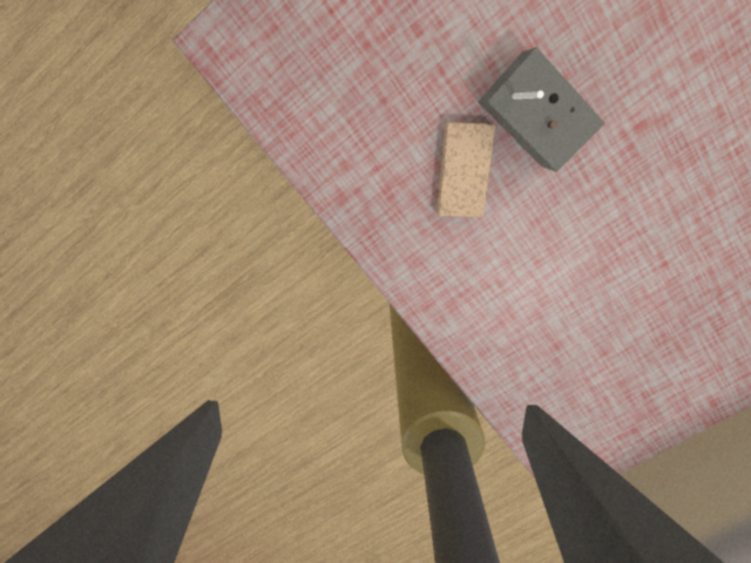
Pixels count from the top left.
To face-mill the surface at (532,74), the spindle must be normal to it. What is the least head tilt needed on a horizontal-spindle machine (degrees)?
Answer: 90
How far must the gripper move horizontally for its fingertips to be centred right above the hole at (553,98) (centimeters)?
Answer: 15.9
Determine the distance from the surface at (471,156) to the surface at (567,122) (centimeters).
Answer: 7.6
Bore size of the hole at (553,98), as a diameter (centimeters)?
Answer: 0.8
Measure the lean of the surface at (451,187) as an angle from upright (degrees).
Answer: 90
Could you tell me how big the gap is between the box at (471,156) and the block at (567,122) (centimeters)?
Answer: 0.4
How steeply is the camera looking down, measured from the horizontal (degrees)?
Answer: 69
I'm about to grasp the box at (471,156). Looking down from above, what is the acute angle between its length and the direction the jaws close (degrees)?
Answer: 88
